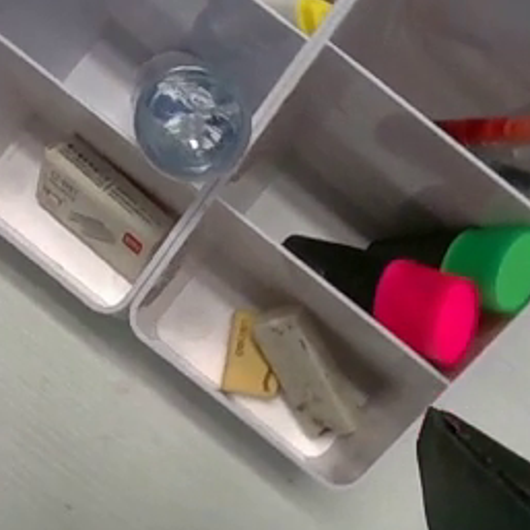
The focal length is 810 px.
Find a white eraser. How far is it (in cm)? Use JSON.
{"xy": [320, 396], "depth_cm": 31.4}
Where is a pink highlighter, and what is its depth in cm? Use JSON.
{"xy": [421, 304], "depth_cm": 23.9}
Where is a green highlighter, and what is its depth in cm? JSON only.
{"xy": [504, 258], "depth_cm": 23.0}
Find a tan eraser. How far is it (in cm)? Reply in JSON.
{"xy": [246, 376], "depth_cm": 32.0}
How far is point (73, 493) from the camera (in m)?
0.331
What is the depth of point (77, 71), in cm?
33.5
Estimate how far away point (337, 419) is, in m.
0.317
